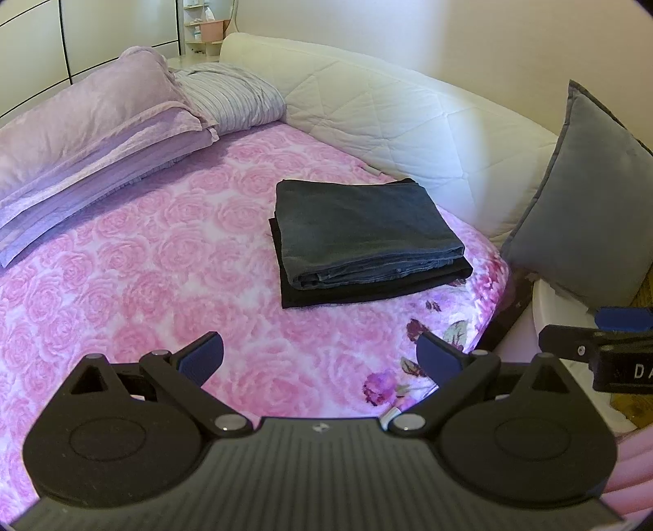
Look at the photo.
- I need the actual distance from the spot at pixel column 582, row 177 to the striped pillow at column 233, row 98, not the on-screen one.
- 0.902 m
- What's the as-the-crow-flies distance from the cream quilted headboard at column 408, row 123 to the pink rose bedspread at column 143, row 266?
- 0.660 m
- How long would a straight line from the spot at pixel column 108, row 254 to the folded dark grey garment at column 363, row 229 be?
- 0.524 m
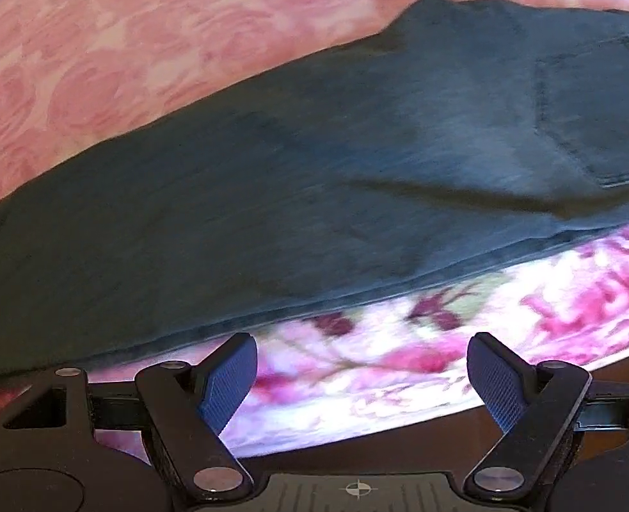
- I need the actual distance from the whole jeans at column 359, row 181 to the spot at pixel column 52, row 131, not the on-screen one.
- 0.312 m
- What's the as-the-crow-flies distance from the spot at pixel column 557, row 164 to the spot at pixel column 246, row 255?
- 0.236 m
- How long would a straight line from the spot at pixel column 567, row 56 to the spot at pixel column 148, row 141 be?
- 0.364 m
